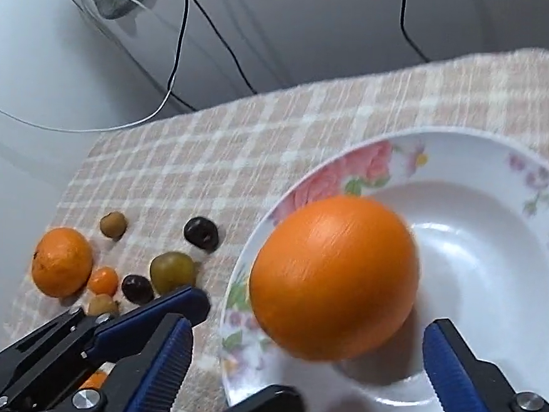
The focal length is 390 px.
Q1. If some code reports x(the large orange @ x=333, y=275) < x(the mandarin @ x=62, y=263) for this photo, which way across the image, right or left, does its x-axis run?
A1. left

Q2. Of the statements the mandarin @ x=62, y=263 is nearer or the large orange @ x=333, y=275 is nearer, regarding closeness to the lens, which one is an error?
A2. the mandarin is nearer

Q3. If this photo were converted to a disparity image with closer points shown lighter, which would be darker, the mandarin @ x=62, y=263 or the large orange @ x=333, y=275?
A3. the mandarin

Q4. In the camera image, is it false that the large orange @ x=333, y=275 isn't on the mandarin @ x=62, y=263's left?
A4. no

